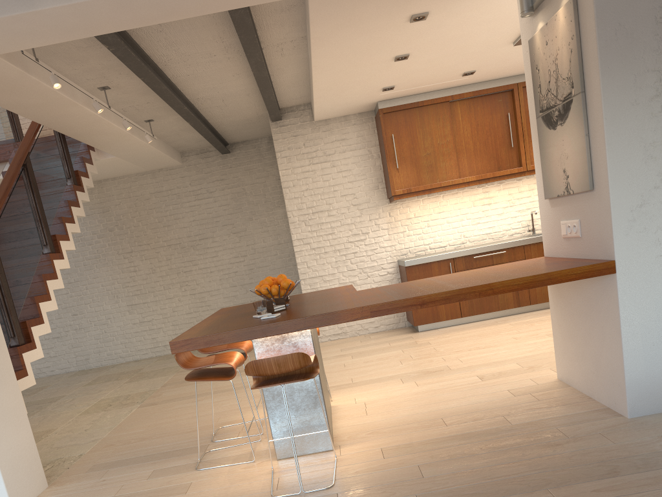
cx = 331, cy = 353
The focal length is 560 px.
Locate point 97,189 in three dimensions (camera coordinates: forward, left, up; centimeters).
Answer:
(873, 362, 253)

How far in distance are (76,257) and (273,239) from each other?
3133mm

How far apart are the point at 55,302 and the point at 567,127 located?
4649 mm

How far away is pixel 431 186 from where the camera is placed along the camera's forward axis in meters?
6.87

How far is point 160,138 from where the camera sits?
754 centimetres

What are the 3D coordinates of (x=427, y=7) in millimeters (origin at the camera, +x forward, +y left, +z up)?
(4089, -697, 2509)

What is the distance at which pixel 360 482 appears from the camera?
307 centimetres

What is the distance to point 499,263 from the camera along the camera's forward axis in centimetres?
692

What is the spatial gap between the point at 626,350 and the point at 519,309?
4.02 m

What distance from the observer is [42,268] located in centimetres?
551

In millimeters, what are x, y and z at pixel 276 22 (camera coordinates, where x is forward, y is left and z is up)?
(4437, 430, 2606)

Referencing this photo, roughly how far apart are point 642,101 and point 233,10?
2.61 meters

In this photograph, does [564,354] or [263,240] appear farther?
[263,240]

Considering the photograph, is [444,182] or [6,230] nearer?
[6,230]

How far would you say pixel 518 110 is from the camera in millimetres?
6727

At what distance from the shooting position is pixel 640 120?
295 centimetres

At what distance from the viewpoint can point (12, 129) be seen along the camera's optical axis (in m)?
7.10

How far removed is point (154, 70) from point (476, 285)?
3603mm

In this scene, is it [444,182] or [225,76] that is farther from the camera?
[444,182]

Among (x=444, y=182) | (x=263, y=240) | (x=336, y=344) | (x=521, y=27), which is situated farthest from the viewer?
(x=263, y=240)

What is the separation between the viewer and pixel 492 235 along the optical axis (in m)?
7.45

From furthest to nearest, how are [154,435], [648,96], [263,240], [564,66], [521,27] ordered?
[263,240] → [154,435] → [521,27] → [564,66] → [648,96]

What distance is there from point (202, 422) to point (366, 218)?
3.82 m
